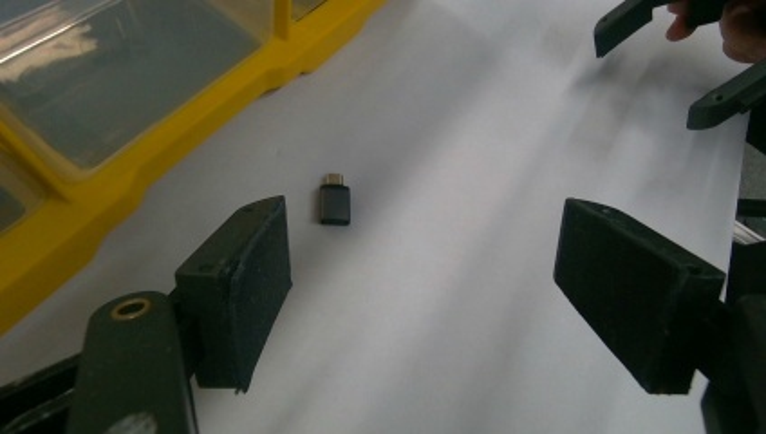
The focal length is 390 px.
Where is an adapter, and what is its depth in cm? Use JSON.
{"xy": [335, 199], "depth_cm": 18.6}
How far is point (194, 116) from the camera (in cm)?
16.6
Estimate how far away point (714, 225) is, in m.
0.242
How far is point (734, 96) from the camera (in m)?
0.192
